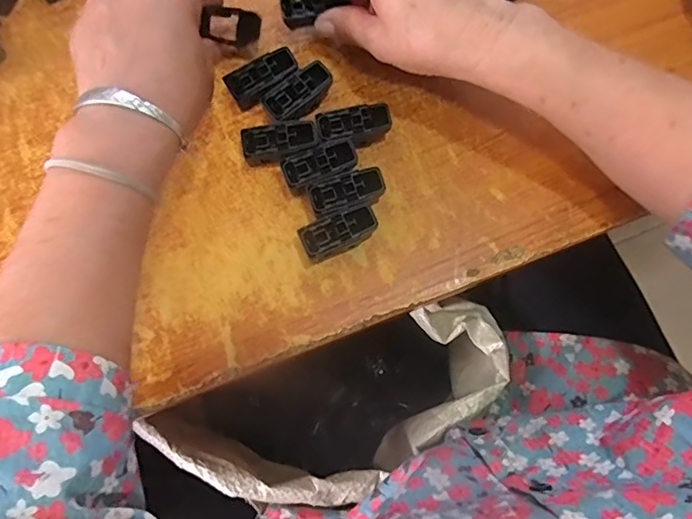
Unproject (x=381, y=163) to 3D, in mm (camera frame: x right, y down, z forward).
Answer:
(25, -67, 365)

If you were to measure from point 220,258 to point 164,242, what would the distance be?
0.039 m

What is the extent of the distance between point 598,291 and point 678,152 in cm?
20.8

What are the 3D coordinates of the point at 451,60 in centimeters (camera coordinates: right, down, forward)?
(6.1, -11.6, 30.7)

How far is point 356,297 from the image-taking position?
0.344 metres

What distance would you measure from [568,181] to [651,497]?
204 mm

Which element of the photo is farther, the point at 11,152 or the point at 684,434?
the point at 11,152

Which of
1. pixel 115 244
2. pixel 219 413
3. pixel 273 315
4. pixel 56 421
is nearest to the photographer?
pixel 56 421

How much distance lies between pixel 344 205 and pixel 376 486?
206 mm

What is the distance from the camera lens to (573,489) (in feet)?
0.926

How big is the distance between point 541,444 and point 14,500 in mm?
288

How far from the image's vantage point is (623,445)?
0.978 feet

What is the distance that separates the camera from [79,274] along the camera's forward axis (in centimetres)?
24.3

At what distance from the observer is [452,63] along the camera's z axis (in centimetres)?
30.8

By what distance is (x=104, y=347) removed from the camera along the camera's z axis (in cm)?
24.4

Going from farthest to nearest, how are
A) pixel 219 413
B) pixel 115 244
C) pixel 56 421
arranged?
pixel 219 413, pixel 115 244, pixel 56 421

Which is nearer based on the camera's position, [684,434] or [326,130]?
[684,434]

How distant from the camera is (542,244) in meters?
0.354

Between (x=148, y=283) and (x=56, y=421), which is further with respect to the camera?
(x=148, y=283)

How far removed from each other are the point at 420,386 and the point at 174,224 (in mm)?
338

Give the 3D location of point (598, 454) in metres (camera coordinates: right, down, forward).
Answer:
(0.149, 0.115, 0.311)

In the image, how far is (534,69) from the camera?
0.962 ft

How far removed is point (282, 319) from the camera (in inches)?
13.41
